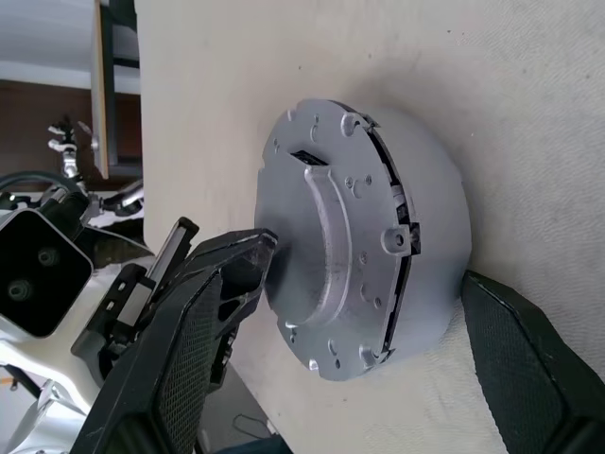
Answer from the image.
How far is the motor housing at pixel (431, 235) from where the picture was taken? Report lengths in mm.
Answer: 90
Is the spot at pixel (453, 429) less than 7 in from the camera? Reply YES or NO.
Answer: YES
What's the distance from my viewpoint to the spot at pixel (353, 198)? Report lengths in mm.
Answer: 98
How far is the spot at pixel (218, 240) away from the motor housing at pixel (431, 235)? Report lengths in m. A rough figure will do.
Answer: 0.08
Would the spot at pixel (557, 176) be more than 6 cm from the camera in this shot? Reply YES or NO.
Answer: YES
